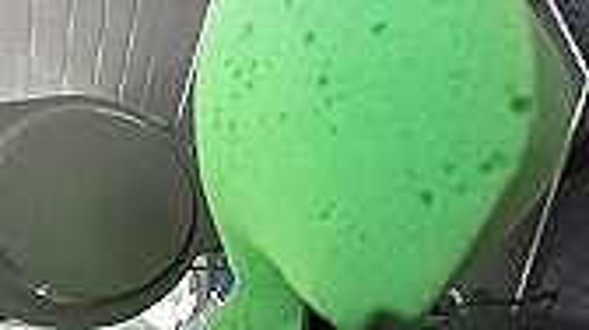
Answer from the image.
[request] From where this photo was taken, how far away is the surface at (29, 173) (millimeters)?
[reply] Around 155 millimeters.
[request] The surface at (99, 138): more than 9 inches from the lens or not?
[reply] No.
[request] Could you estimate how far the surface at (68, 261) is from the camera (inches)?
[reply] Around 6 inches.
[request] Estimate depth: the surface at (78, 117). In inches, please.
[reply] Around 7 inches.
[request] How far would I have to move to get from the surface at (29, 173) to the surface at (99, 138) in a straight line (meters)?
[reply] Around 0.04 meters.
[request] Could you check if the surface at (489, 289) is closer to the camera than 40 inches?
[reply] Yes.
